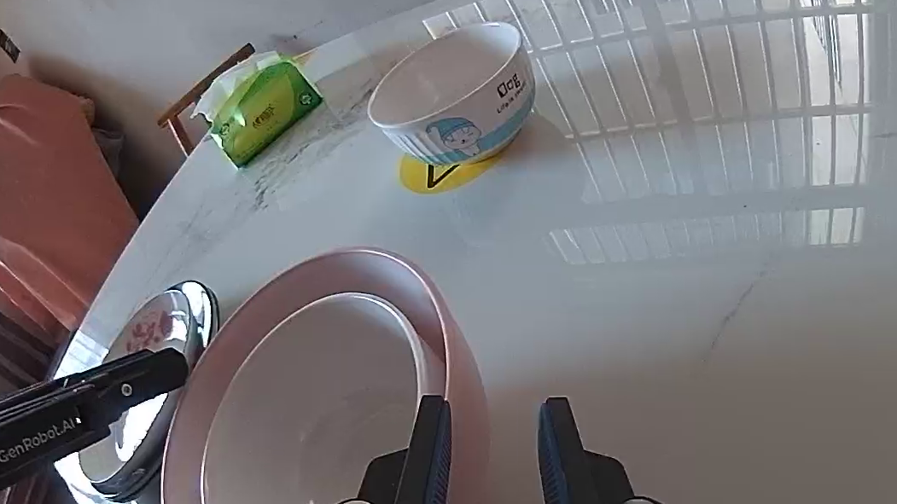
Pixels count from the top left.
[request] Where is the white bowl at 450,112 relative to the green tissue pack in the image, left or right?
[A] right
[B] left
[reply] A
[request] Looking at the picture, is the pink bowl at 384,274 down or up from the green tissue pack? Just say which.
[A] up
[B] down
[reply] B
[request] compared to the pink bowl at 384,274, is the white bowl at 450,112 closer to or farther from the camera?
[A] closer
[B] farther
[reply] B
